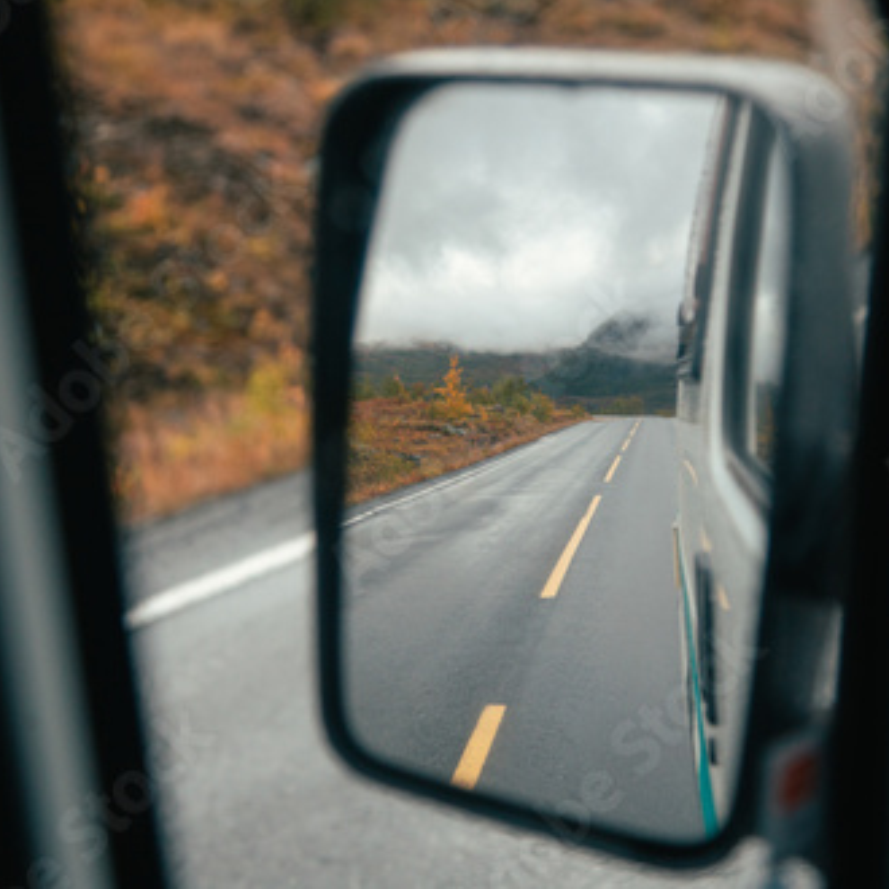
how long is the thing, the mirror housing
~29.0cm
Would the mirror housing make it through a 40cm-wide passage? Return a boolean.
true
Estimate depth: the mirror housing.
~42.0cm
